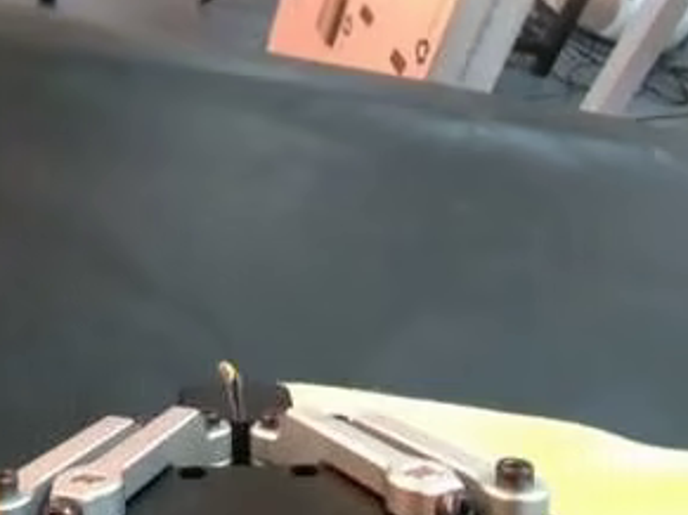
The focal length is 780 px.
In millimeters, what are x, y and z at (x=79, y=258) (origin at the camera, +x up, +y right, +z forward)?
(-1, -86, 242)

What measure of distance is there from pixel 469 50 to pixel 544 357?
35.45 inches

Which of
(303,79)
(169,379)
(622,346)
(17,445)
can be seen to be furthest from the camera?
(303,79)

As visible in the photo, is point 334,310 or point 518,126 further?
point 518,126

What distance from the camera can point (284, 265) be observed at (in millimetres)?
272

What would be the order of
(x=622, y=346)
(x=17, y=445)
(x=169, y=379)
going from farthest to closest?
1. (x=622, y=346)
2. (x=169, y=379)
3. (x=17, y=445)

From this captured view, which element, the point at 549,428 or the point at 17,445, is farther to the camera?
the point at 549,428

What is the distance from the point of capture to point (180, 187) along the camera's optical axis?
28.4 cm

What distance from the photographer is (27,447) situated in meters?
0.192

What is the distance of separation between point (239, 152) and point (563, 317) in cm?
13.6

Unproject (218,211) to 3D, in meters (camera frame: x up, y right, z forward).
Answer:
(0.017, -0.046, 0.281)

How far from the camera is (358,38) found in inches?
53.58

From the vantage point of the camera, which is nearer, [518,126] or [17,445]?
[17,445]

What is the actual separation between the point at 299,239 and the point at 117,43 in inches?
5.34

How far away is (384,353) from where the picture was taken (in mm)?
259

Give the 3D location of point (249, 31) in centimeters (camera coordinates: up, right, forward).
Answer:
(63.6, -26.9, 215.1)

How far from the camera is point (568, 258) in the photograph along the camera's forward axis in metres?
0.331

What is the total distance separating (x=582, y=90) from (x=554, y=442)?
7.768 feet

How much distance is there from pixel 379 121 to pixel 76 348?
0.192 meters

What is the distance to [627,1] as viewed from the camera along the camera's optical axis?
2634 mm

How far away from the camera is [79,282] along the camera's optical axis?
0.772 feet

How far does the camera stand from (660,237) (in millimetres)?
363

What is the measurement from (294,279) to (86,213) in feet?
0.247
